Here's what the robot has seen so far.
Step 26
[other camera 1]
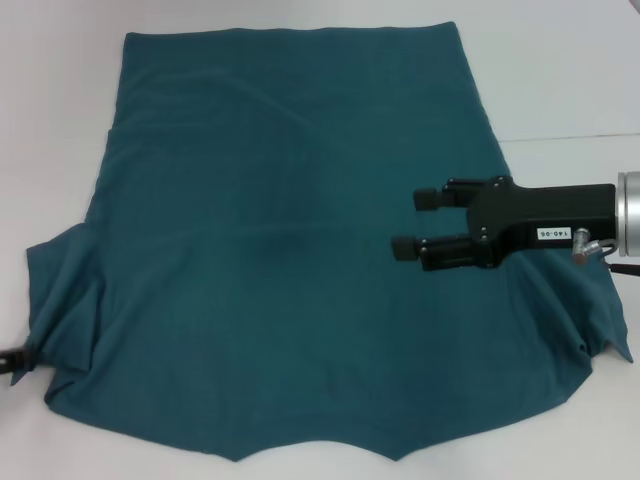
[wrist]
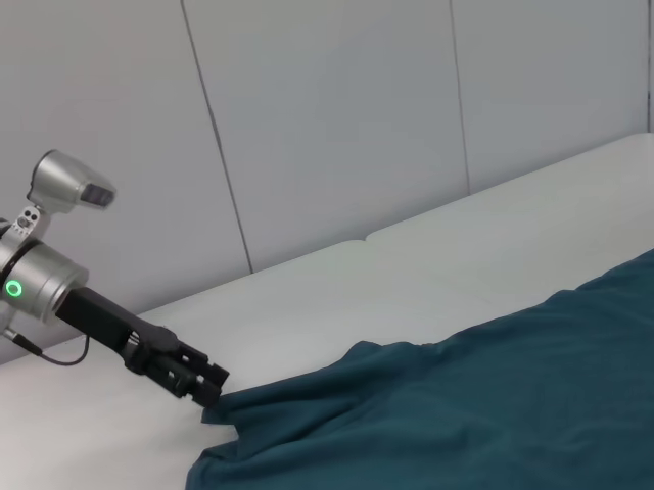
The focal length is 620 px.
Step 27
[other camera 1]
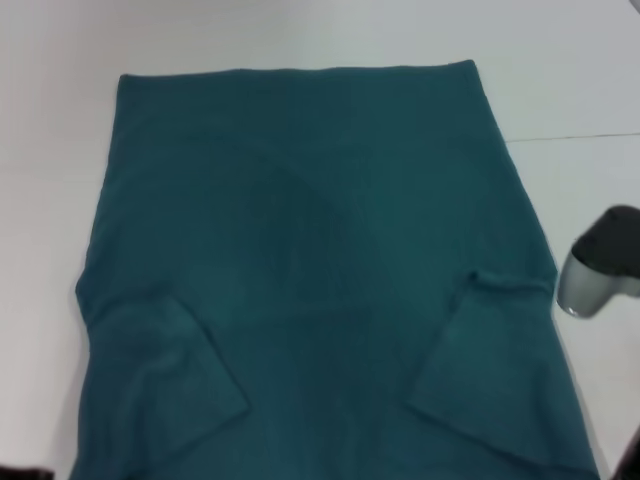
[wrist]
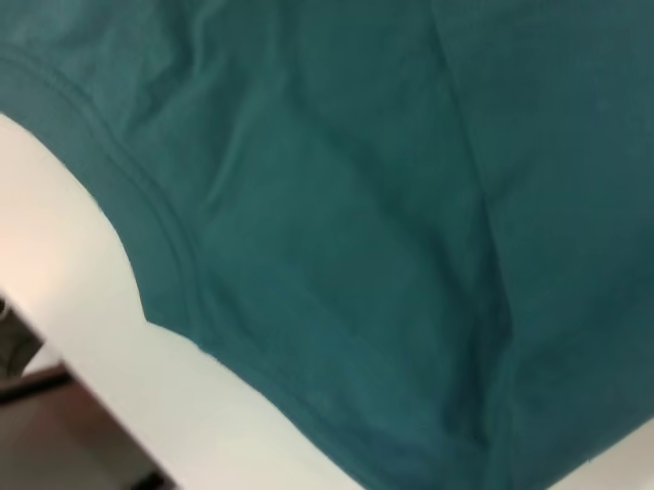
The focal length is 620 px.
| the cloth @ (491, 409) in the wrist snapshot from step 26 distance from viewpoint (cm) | 49.9 |
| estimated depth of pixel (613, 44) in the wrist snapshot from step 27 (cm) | 20.0 |
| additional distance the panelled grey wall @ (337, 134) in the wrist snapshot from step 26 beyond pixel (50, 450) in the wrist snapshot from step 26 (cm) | 29.2 |
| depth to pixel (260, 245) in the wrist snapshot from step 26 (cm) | 85.5 |
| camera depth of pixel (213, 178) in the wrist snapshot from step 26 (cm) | 79.5 |
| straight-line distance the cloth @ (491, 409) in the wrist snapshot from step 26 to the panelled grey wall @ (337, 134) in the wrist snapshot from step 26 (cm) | 47.3 |
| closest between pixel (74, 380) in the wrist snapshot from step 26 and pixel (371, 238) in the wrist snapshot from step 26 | pixel (74, 380) in the wrist snapshot from step 26 |
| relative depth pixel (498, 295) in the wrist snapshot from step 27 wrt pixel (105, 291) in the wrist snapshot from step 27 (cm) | -4.0 |
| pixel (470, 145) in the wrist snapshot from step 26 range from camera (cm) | 96.8 |
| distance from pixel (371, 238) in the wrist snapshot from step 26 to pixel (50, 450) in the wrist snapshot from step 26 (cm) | 50.0 |
